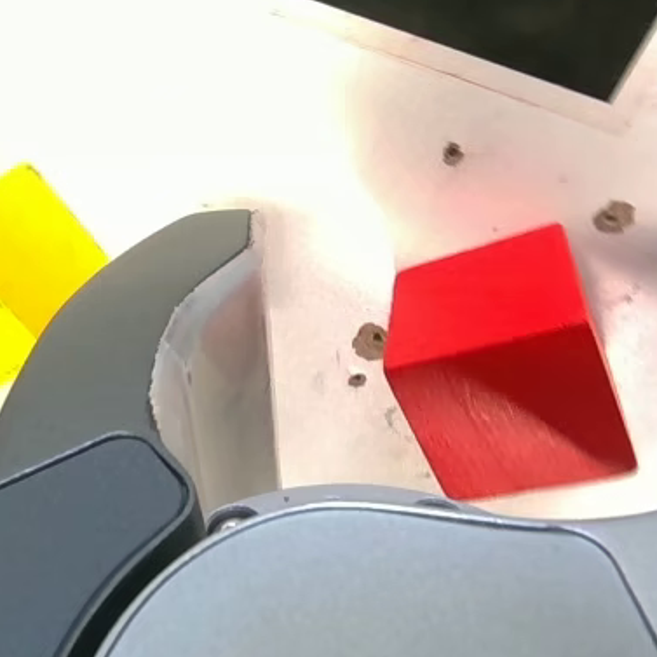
After a left-right mirror of this image, would the red cube at [507, 365] sit in the right or left half? left
Sweeping your eyes across from the left edge, would the red cube at [507, 365] be seen before or after the midpoint? after
